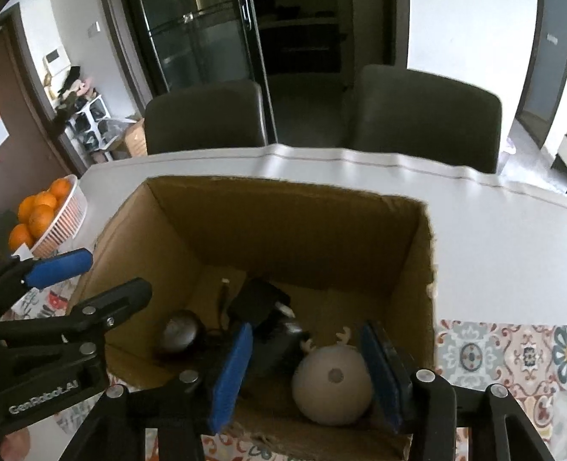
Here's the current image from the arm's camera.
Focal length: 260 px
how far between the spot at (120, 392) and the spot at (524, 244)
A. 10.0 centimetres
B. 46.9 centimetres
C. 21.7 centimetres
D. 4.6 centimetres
B.
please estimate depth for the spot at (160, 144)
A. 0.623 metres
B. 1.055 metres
A.
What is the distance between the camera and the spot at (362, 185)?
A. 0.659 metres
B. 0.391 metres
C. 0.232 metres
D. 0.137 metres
B.
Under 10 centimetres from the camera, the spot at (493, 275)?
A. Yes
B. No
B.
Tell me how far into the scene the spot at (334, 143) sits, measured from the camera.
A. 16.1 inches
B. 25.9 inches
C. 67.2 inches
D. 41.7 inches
C.
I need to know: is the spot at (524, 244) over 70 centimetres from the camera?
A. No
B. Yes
A.
